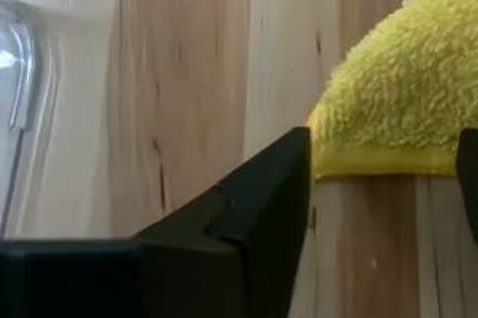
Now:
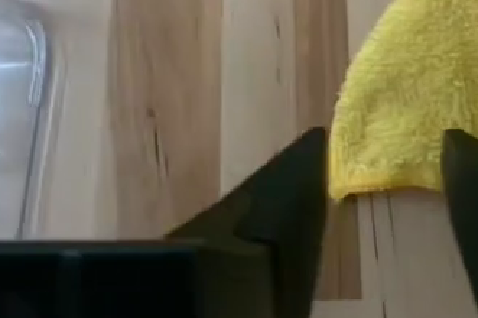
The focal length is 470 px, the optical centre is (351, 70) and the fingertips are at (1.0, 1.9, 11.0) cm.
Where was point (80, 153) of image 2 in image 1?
[68, 191]
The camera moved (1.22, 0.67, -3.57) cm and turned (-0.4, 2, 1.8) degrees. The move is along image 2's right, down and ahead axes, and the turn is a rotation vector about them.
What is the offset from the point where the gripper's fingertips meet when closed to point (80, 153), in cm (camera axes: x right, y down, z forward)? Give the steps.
In image 1: (68, 191)
Lens distortion: small
Without the rotation = (68, 191) rotated by (0.4, -2, -1.8) degrees = (50, 199)
Parallax in y = 199 - 153 = 46 px
Pixels from centre = 199 - 70 = 129 px
Depth = (focal length × move down - pixels from centre × move ahead) / parallax = (470 × 0.67 - 129 × (-3.57)) / 46 = (314.9 - (-460.53)) / 46 = 775.43 / 46 = 16.9 cm
Right of the camera ≈ -9.9 cm
Down from the camera ≈ 3.0 cm
From the fingertips = (right, down, depth) - fingertips = (-9.9, 3.0, 16.9) - (1.0, 1.9, 11.0) = (-10.9, 1.1, 5.9) cm
Between the fingers? no
